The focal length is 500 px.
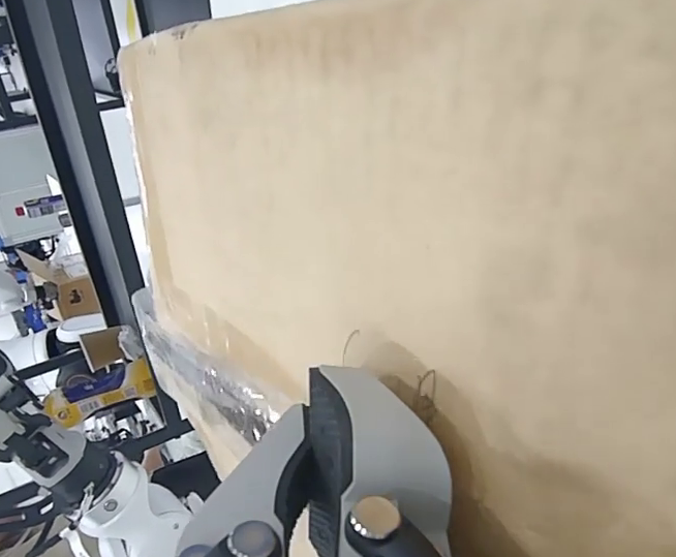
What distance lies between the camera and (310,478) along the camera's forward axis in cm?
10.4

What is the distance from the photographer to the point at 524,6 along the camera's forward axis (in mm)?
72

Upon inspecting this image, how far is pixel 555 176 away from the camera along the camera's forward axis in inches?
2.77

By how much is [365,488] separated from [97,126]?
62.3 centimetres

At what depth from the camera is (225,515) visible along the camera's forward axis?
0.281 ft

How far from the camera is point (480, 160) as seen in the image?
0.260 ft

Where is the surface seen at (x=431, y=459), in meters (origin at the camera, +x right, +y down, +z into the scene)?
(0.017, 0.035, 0.090)

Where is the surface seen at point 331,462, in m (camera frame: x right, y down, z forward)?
(-0.002, 0.038, 0.097)

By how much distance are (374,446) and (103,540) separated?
483 millimetres

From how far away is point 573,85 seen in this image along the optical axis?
2.70 inches

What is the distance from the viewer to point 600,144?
0.066 m

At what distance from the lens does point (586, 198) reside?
0.220ft

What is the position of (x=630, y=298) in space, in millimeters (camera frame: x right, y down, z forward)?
(38, 3, 65)

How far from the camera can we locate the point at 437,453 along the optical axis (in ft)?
0.297
